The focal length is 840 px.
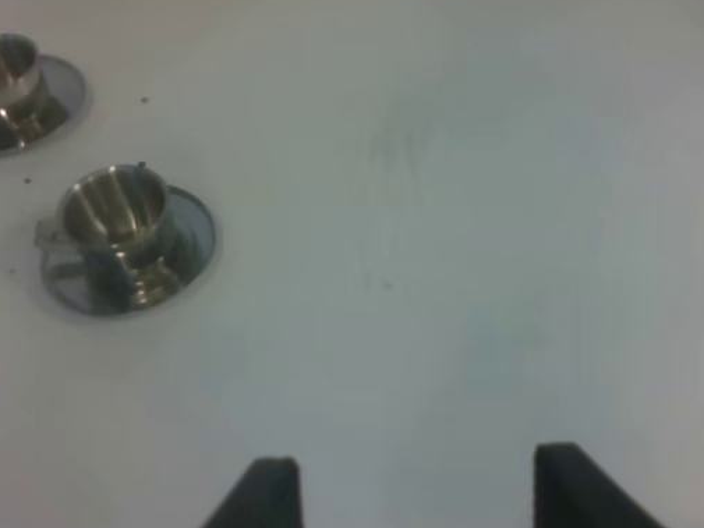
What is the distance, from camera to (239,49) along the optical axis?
1.897 feet

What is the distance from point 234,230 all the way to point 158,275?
0.177 ft

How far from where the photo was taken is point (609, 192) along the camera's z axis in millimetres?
479

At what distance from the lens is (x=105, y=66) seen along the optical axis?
574 mm

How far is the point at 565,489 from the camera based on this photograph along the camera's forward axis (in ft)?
0.327

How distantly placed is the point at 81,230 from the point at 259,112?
0.150m

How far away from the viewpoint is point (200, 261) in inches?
18.02

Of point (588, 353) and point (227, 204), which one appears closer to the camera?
point (588, 353)

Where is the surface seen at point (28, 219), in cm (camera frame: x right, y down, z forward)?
(-18.5, -2.5, 49.0)

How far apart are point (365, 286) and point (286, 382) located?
2.76 inches

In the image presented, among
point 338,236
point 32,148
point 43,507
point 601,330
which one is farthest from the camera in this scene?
point 32,148

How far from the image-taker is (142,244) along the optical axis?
42.6 cm

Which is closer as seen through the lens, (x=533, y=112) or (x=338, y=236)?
(x=338, y=236)

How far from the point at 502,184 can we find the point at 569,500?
403mm

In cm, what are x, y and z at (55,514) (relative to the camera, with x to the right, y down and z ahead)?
(-13.2, 11.2, 37.9)

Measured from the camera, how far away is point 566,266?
449 millimetres

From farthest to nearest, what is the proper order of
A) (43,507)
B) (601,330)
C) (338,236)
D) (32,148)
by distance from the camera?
(32,148) > (338,236) > (601,330) > (43,507)

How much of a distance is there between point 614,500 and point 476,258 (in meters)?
0.363

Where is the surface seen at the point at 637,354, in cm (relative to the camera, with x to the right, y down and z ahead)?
(14.1, 4.5, 41.3)

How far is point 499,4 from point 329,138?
173 millimetres

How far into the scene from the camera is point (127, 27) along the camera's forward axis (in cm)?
59.9

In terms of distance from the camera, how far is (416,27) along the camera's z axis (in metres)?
0.583

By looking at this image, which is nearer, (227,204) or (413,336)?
(413,336)
